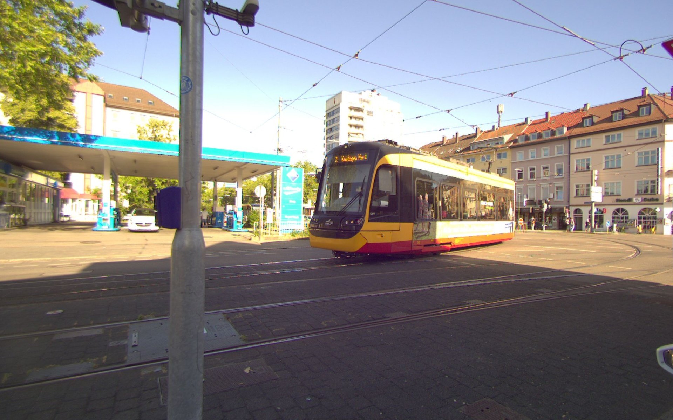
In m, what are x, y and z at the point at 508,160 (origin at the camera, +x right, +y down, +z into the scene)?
(31.22, -9.24, 63.70)

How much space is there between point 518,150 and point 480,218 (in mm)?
55379

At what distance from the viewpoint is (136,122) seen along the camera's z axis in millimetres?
50108

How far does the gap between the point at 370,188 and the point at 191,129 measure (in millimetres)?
9221

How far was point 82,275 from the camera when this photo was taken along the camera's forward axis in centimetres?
709

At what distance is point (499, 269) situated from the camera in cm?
873

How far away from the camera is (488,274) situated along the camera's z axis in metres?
7.98

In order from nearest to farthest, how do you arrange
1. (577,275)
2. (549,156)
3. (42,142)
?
(577,275) → (42,142) → (549,156)

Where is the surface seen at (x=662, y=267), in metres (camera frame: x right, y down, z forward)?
(8.86, 1.45, 9.45)

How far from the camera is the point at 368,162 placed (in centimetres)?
988

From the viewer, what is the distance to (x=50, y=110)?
4332 centimetres

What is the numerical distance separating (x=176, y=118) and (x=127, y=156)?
986 inches

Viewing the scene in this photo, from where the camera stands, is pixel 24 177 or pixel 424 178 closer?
pixel 424 178

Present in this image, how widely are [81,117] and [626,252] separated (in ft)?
197

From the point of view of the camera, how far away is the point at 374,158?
9941mm

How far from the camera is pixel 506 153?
2521 inches

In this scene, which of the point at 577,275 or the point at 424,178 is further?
the point at 424,178

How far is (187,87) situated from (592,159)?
63846 millimetres

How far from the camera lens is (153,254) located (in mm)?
11702

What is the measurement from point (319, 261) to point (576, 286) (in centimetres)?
592

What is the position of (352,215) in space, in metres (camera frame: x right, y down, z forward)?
(0.37, 0.08, 9.47)

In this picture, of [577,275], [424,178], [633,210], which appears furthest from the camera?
[633,210]

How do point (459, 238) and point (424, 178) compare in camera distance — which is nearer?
point (424, 178)
